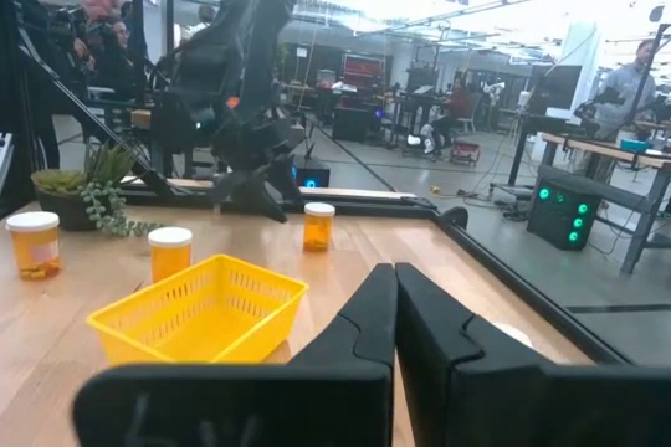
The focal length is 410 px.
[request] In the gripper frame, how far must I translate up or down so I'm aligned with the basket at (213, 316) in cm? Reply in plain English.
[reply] Move 17.5 cm down.
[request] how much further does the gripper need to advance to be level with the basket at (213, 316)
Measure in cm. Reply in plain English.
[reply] That'd be 25.5 cm.
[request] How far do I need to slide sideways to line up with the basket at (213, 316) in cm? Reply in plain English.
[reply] Maybe 15.1 cm left.
